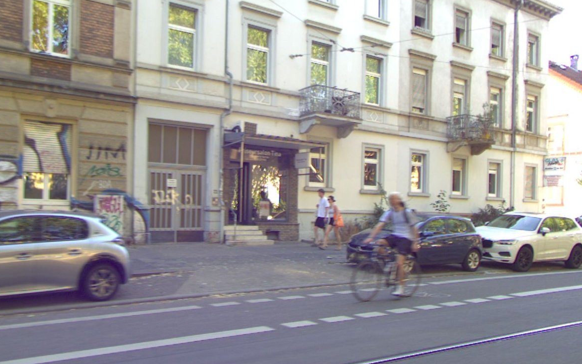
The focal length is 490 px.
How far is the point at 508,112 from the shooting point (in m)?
27.5

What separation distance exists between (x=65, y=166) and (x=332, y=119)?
9.98 m

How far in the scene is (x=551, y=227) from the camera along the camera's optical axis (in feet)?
52.8

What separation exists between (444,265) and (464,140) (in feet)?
41.3

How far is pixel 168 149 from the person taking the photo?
1546cm

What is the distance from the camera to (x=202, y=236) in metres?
16.0

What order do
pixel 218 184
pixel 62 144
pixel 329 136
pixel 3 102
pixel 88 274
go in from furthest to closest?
pixel 329 136 → pixel 218 184 → pixel 62 144 → pixel 3 102 → pixel 88 274

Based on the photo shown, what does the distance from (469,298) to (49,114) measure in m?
11.2

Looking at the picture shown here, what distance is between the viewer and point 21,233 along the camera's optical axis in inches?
280

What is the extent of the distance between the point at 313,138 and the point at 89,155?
7444 mm

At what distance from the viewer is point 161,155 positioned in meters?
15.4

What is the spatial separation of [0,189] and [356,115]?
1247cm

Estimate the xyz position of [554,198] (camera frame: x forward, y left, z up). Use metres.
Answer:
(34.98, -17.36, -1.11)

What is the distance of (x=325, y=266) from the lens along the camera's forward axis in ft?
39.7

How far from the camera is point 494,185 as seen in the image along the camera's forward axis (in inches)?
1054

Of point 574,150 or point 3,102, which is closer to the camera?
point 3,102

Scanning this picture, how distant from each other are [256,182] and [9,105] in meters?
13.0

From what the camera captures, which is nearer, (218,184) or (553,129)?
(218,184)

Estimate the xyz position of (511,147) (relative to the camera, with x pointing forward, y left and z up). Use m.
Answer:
(27.28, -11.36, 1.68)

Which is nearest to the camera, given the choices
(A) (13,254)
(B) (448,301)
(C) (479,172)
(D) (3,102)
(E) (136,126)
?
(A) (13,254)

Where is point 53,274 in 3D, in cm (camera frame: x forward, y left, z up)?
(733, 377, -141)

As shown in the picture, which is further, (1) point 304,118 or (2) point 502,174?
(2) point 502,174

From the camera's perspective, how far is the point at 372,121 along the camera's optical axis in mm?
21123
